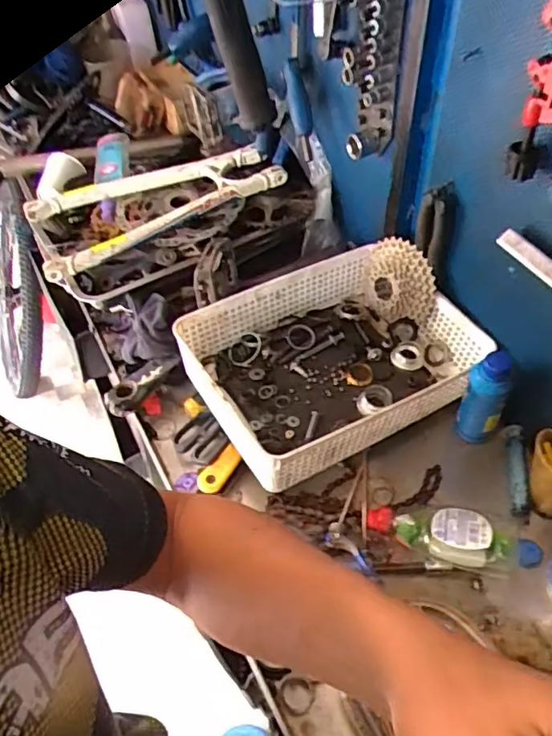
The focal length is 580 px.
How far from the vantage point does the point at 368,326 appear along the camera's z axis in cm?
81.5

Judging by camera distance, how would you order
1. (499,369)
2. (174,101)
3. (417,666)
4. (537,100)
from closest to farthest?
(417,666) < (537,100) < (499,369) < (174,101)

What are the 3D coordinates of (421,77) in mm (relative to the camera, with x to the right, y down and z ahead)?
(161, -321, 635)

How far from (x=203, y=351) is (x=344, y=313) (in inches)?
8.08

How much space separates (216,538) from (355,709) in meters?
0.29

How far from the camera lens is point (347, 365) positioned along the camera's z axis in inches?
29.88

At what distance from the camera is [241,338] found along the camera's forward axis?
0.79 metres

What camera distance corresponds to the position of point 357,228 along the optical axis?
0.97m

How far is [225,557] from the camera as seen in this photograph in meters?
0.37

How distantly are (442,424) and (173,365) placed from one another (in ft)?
1.20

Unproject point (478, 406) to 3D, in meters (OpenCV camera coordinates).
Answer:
(0.240, 0.046, 0.681)

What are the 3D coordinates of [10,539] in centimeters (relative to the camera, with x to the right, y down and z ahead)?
(-13.3, 8.6, 28.8)

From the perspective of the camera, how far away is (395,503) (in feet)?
2.31

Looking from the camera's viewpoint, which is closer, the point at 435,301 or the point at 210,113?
the point at 435,301

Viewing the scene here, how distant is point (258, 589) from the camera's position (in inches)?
13.12

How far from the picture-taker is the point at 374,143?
2.518 ft

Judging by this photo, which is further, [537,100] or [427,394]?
[427,394]

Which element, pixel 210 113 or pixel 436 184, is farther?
pixel 210 113

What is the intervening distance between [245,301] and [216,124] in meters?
0.37

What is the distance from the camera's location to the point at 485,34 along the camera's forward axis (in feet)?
1.82

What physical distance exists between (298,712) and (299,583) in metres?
0.34

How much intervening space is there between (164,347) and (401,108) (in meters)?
0.41

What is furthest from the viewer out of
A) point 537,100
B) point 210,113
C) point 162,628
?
point 162,628
